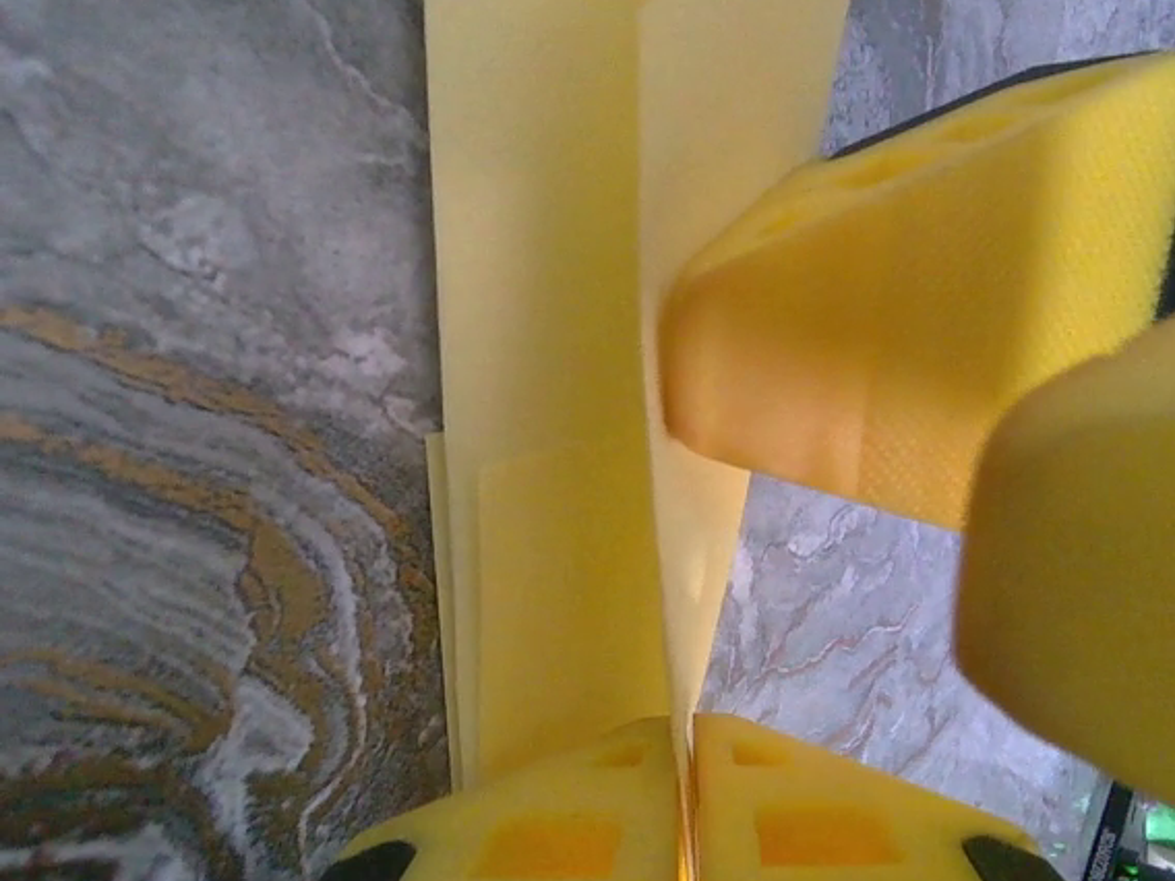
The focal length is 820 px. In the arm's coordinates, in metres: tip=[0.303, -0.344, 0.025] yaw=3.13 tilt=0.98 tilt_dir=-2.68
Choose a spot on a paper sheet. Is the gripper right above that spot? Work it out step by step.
Paper sheet: at (609, 123)
Spot straight below the gripper: (621, 739)
Offset right in the image ~ -0.010 m
Offset up in the image ~ 0.070 m
Image right, in the arm's axes = (cos(yaw), sin(yaw)) = (cos(3.13), sin(3.13)) = (-1.000, 0.012)
Image up, in the arm's axes = (-sin(yaw), cos(yaw)) = (-0.012, -1.000)
Move = offset right * image right + offset up * image up = -0.010 * (-1.000, 0.012) + 0.070 * (-0.012, -1.000) = (0.009, -0.070) m
Goal = tip + move = (0.303, -0.344) + (0.009, -0.070) = (0.312, -0.414) m
Distance to move = sqrt(0.009**2 + (-0.070)**2) = 0.071 m
Lined up (within 0.02 m)? 0.071 >= 0.02, so no
